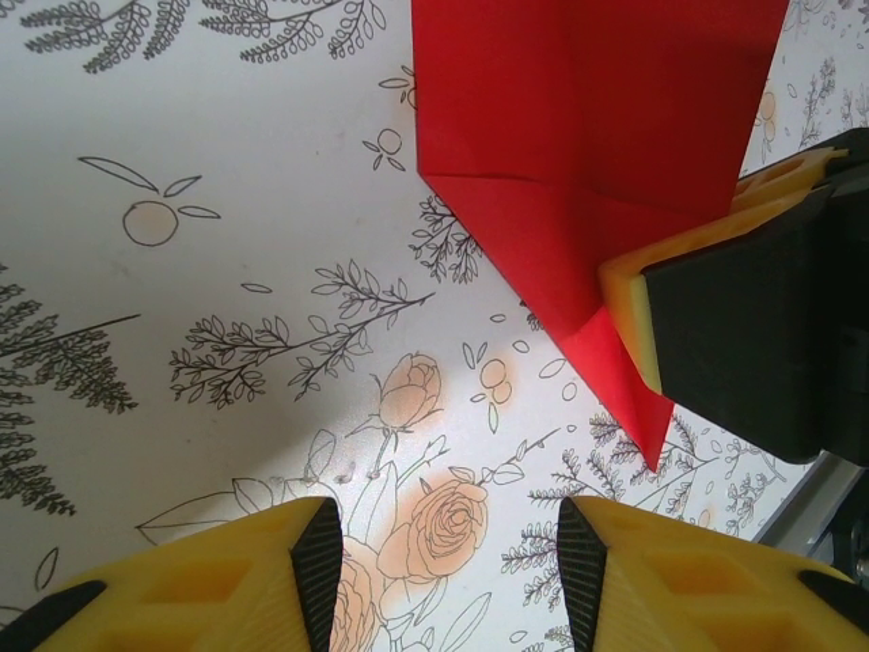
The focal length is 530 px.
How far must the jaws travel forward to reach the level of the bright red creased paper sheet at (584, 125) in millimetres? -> Around 87 mm.
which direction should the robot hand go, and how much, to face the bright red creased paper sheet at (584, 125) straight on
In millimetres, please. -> 38 mm right; 58 mm up.
